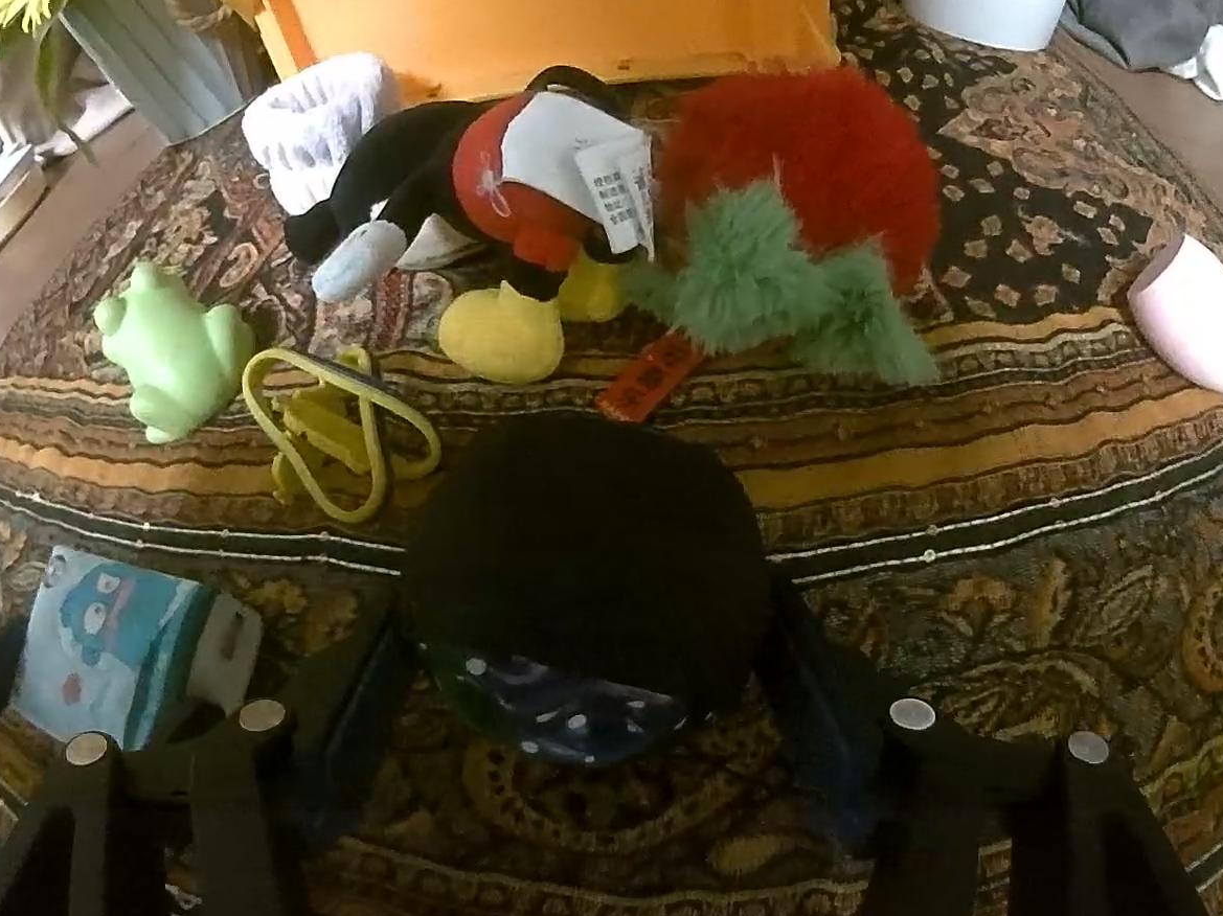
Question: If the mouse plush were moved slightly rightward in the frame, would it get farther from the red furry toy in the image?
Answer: no

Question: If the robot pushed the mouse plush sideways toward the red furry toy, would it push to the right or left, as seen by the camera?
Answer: right

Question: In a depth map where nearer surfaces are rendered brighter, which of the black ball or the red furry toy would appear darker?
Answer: the red furry toy

